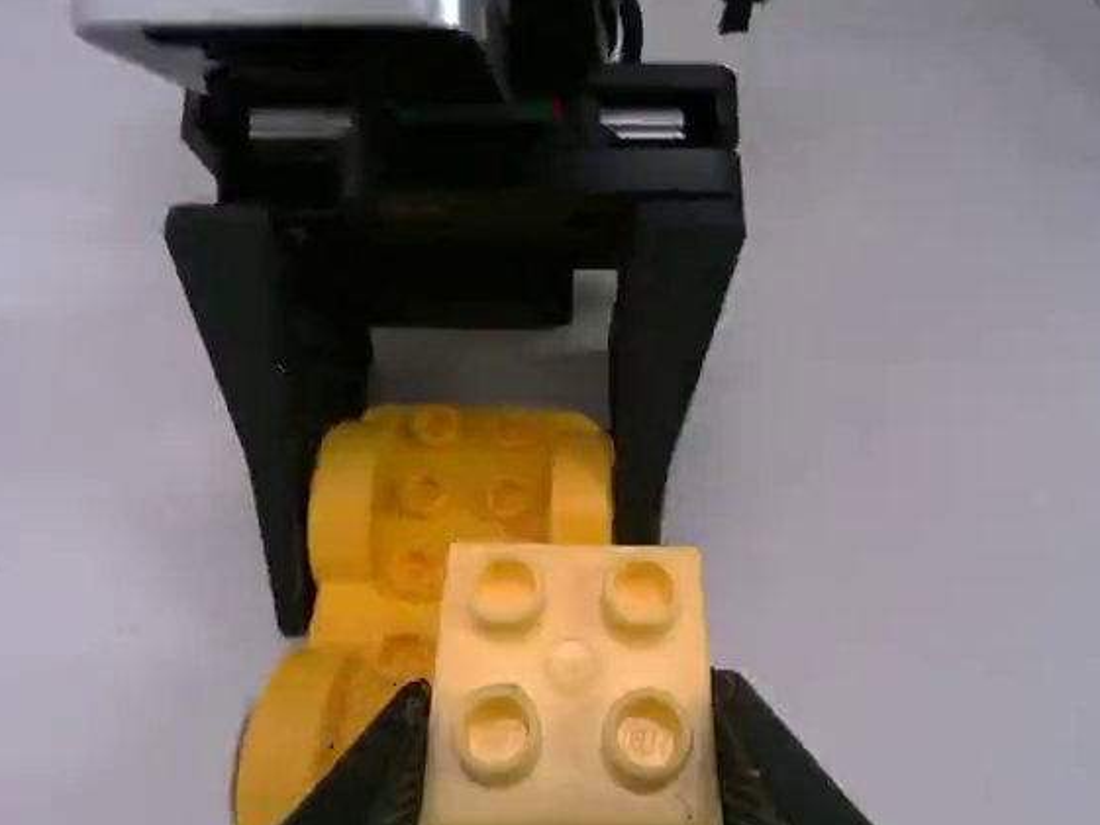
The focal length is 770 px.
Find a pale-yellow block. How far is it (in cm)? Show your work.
Pixel: (573, 810)
Endpoints: (430, 722), (712, 722)
Apparent size = 712 - 430 = 282 px
Real size ≈ 3.1 cm
Distance from the camera = focal length × real size / apparent size = 770 × 3.1 / 282 = 8.5 cm
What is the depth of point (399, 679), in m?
0.13
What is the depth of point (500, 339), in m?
0.20
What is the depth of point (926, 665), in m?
0.16
